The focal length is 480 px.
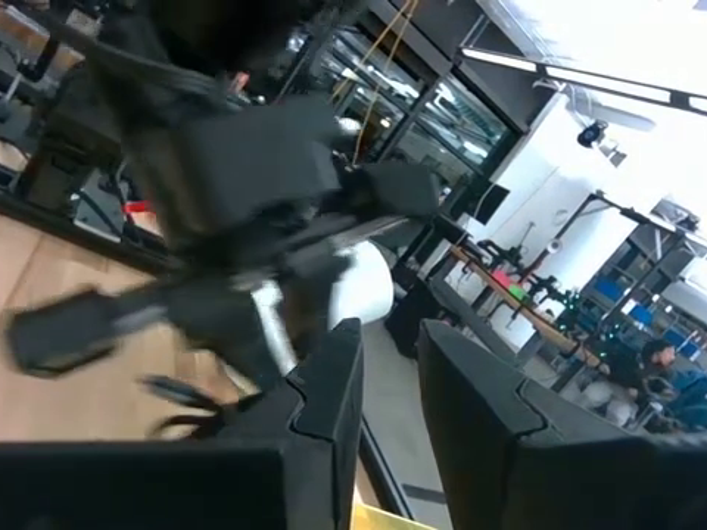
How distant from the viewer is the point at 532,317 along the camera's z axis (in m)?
3.07

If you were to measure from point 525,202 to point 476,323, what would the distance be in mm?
2051

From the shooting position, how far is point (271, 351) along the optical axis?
7.71 inches

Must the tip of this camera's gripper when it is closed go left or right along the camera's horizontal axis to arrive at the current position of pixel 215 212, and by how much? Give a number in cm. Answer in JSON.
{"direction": "left", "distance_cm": 5.4}

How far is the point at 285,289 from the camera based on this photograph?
0.647 feet

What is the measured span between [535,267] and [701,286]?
6.099 feet

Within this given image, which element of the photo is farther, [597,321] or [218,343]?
[597,321]

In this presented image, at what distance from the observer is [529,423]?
0.06 m

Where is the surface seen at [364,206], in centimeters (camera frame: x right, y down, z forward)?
(0.5, -2.5, 20.9)

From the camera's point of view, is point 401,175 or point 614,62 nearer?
point 401,175

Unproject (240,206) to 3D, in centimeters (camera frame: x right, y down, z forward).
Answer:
(-3.5, -1.8, 15.0)

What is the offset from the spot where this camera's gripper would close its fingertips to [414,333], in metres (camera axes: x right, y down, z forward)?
(0.429, 0.471, 3.317)

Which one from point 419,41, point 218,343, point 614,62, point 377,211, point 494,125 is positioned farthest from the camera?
point 494,125

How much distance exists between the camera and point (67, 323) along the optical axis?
0.16 meters

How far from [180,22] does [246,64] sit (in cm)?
2.8

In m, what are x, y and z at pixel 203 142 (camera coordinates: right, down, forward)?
(-0.045, -0.038, 0.145)

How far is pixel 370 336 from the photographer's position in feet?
11.01

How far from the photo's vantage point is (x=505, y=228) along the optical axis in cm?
489.9

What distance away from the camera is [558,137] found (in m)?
4.75

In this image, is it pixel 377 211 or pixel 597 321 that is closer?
pixel 377 211

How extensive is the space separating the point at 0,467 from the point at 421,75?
4710mm

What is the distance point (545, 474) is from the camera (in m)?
0.05

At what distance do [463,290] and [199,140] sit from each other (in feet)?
12.10

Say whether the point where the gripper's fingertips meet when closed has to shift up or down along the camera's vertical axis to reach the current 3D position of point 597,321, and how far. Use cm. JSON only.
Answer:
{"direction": "down", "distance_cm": 37.7}

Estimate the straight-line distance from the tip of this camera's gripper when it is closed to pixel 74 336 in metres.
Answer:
0.12

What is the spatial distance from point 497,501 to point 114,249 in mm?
549

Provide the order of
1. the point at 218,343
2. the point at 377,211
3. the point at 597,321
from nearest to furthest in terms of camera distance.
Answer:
the point at 218,343, the point at 377,211, the point at 597,321
